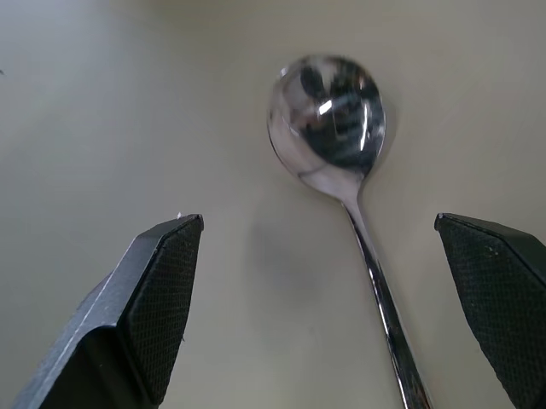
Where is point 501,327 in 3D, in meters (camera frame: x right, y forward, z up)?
(0.051, 0.073, -0.027)

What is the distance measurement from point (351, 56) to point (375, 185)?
0.058 metres

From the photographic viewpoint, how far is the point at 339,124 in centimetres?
12.8

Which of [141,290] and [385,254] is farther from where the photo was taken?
[385,254]

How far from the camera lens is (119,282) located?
0.063 metres

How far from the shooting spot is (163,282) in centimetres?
7.1

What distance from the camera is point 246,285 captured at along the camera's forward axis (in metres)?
0.117

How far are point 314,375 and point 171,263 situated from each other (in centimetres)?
6.0

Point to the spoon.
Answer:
(329, 115)

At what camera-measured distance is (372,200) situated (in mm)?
124

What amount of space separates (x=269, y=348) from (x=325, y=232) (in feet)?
0.145

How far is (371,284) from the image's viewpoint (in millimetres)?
112

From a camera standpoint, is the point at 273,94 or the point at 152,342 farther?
the point at 273,94

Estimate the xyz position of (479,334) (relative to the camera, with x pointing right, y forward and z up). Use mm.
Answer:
(51, 81, -32)

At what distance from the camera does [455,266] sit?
0.304 feet

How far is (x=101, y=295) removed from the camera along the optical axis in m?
0.061

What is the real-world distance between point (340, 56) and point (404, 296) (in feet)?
0.319

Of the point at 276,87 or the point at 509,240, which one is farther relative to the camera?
the point at 276,87
